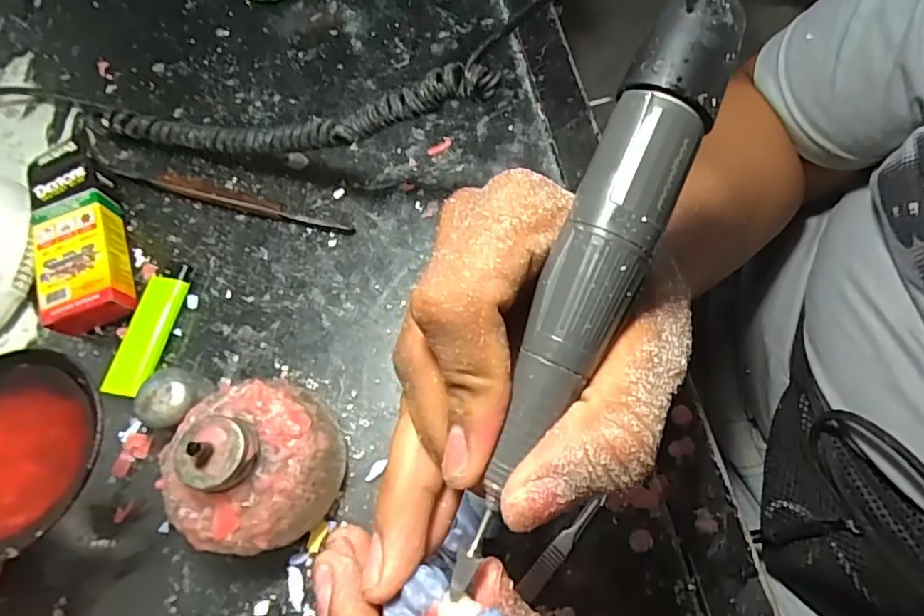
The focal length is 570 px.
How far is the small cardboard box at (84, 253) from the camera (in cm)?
33.3
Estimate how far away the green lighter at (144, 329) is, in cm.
32.0
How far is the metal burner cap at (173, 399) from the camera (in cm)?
29.6
